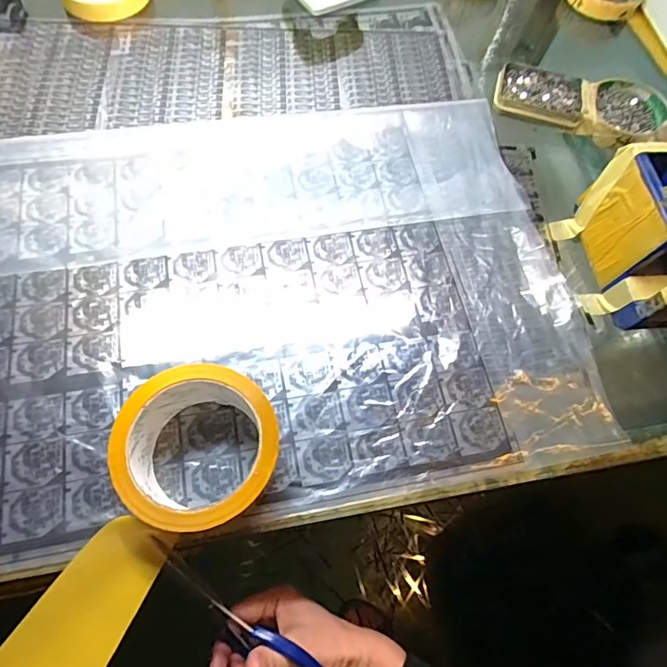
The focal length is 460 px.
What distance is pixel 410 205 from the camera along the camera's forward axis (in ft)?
1.386

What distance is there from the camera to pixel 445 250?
1.337 ft

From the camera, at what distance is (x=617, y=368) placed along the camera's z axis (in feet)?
1.906

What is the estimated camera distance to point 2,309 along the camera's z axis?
0.343 m

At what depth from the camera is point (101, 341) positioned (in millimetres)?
340

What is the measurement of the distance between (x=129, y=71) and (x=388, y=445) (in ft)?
1.481

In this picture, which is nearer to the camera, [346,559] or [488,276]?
[488,276]

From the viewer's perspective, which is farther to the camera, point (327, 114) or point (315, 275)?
point (327, 114)

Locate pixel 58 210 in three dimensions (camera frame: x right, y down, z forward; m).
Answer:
(-0.238, -0.106, 0.384)

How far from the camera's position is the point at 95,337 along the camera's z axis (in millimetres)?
340

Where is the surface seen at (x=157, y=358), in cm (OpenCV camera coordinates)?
(-13.4, 1.9, 34.2)

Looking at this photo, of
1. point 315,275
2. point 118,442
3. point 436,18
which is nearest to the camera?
point 118,442

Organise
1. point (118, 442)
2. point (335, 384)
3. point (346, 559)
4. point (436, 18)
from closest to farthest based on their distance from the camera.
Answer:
point (118, 442), point (335, 384), point (436, 18), point (346, 559)

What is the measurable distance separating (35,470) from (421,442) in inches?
10.65

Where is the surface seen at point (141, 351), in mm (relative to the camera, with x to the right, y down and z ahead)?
(-147, 14, 341)

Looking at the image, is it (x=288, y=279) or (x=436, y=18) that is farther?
(x=436, y=18)

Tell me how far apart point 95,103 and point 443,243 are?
364mm

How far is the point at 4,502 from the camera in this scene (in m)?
0.291

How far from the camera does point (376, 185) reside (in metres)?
0.430

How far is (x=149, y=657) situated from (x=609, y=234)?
117.6cm

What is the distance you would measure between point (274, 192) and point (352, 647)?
0.378m

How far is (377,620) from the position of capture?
0.964m

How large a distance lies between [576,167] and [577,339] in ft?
1.389
